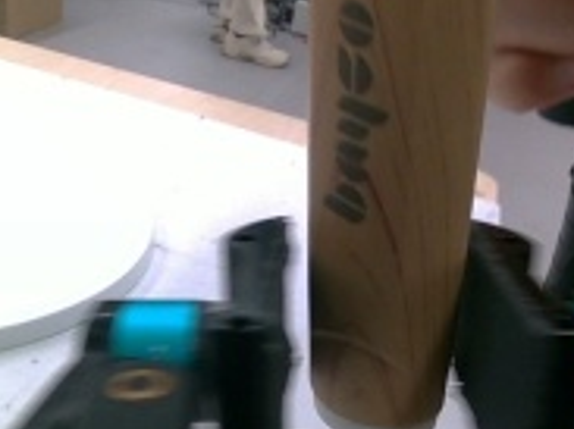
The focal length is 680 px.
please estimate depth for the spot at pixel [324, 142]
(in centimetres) 8.5cm.
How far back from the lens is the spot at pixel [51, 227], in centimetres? 36.6cm.
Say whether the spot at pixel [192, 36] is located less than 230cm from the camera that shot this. No.
